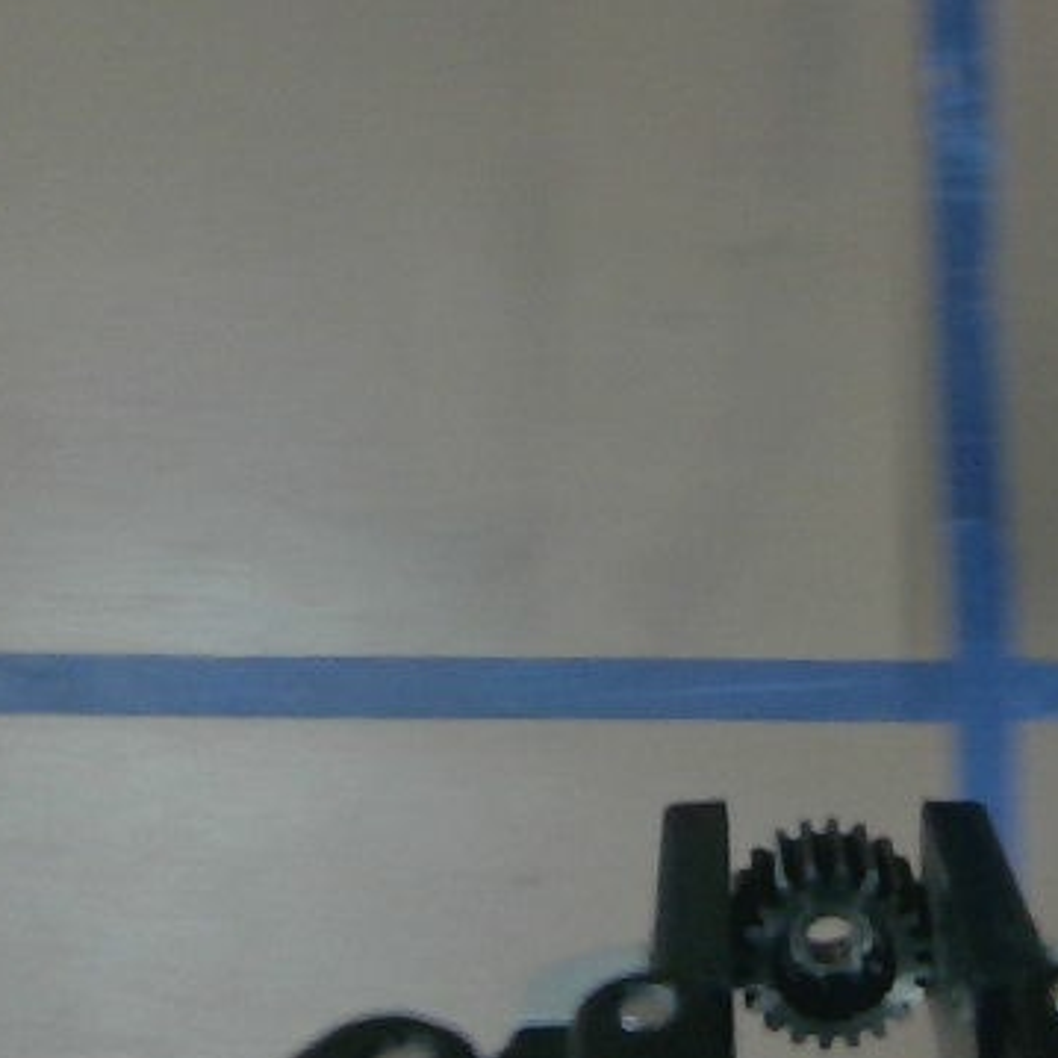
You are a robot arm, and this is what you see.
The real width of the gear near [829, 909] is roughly 0.7in.
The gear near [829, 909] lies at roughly 5.2in from the camera.
